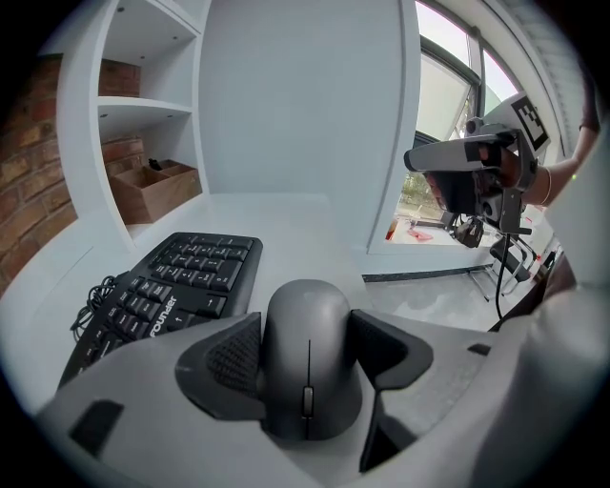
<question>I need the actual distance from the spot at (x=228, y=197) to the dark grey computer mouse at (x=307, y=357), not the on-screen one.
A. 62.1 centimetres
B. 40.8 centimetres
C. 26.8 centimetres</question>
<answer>B</answer>
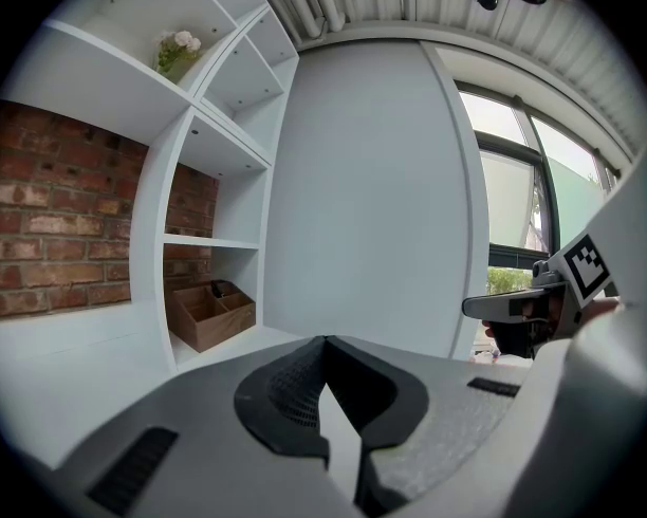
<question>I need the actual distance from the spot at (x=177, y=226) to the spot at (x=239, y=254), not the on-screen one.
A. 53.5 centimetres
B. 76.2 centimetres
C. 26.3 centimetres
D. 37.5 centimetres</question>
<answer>C</answer>
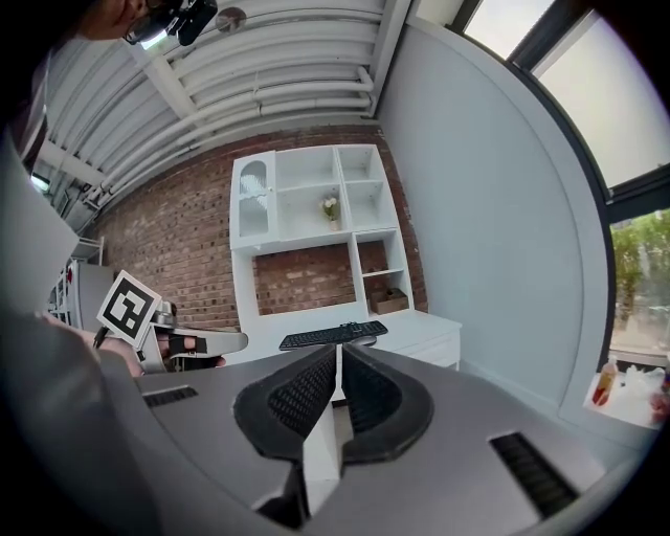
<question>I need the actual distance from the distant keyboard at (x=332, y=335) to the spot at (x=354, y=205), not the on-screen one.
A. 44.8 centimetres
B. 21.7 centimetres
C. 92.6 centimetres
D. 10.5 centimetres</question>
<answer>C</answer>
